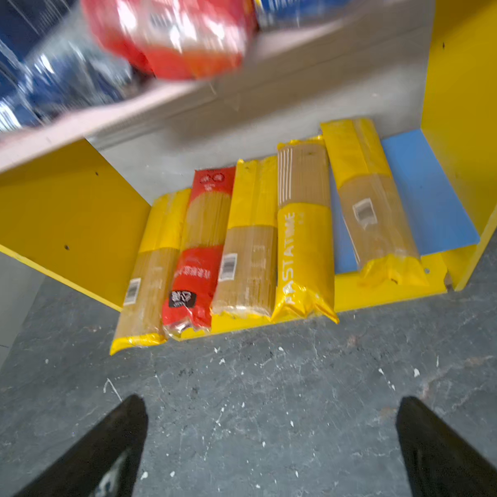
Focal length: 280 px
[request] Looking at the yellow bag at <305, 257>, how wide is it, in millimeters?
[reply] 71 mm
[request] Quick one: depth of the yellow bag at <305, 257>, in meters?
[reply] 0.33 m
